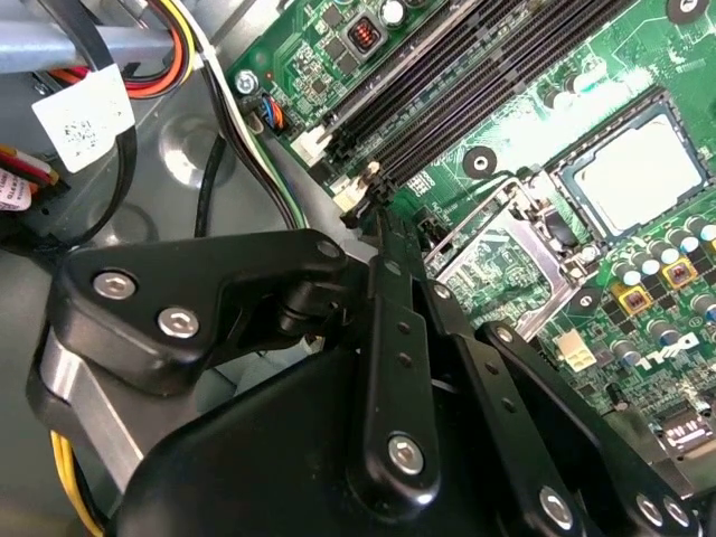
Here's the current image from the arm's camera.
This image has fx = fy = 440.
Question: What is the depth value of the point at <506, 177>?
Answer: That's 16.0 cm.

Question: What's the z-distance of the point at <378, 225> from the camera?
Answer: It's about 14.8 cm away.

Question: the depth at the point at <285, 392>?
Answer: About 7.3 cm from the camera.

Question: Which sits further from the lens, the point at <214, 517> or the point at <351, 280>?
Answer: The point at <351, 280> lies farther out.

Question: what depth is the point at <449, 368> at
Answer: I'd say 9.9 cm.

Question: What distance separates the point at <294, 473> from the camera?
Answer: Estimated at 6.1 cm.

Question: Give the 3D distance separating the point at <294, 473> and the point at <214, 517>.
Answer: Looks like 1.3 cm.

